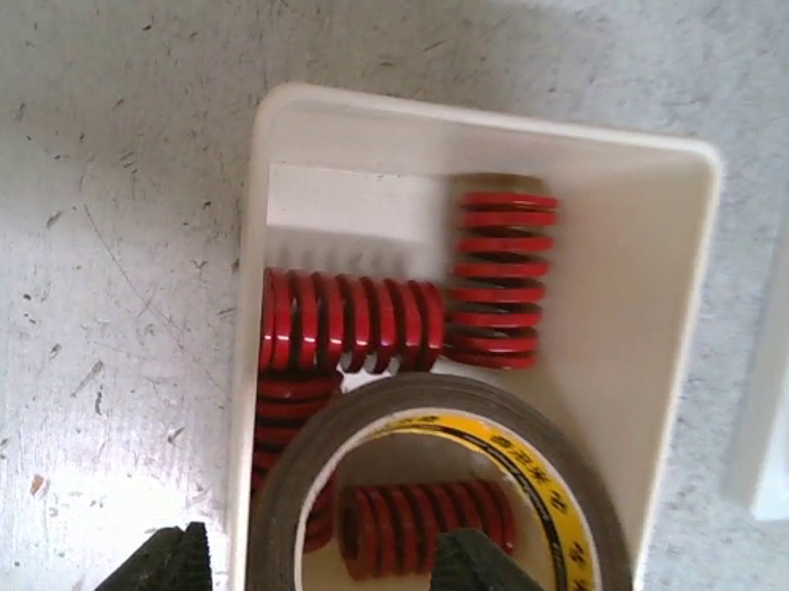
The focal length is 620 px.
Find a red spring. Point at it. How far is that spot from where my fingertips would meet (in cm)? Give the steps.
Where the fingertips would meet: at (328, 564), depth ≈ 9.5 cm
Red spring: at (393, 522), depth ≈ 19.1 cm
Ahead = object depth − fingertip depth = 19.1 − 9.5 = 9.6 cm
Right of the fingertips ≈ 2.1 cm
Down from the fingertips ≈ 2.1 cm
Straight-line distance = √(ahead² + right² + down²) = √(9.6² + 2.1² + 2.1²) = 10.0 cm
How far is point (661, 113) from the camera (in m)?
0.21
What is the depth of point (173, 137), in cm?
17.8
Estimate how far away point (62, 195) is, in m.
0.17
